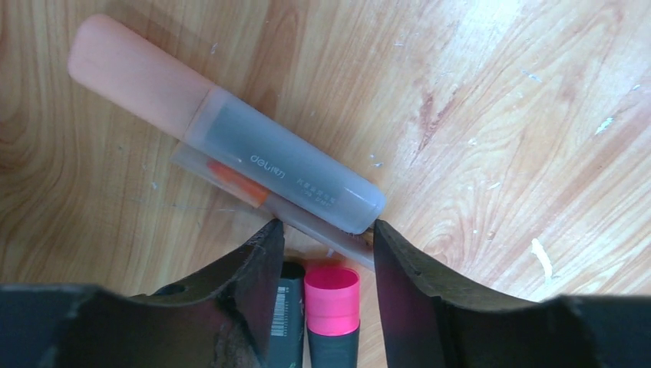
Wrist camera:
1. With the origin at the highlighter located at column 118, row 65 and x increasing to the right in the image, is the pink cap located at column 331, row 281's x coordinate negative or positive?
Positive
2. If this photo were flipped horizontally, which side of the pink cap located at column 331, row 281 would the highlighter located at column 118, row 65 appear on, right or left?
Right
